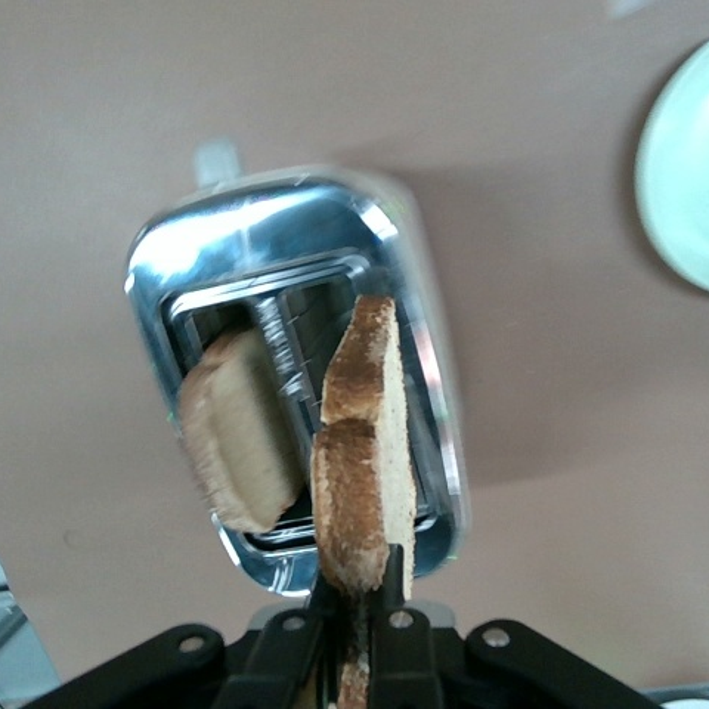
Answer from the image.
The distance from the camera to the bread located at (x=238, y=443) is 29 cm.
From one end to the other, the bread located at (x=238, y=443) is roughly 10 cm.
